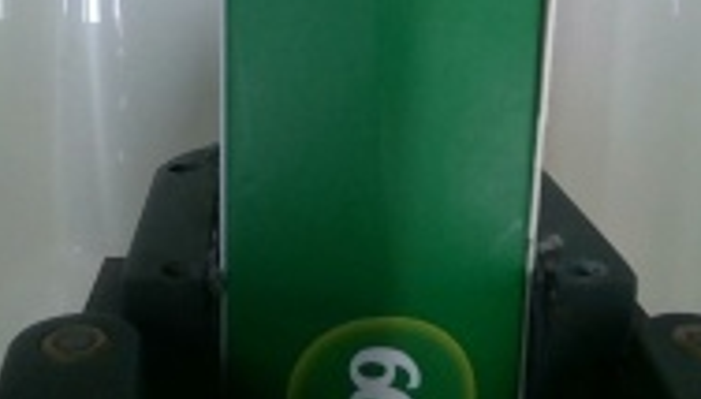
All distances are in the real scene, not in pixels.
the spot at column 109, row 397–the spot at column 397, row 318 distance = 2.6 centimetres
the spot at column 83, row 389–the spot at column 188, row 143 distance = 19.0 centimetres
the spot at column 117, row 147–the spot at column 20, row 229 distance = 4.1 centimetres
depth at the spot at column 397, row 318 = 7.5 centimetres
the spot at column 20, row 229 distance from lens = 25.0 centimetres
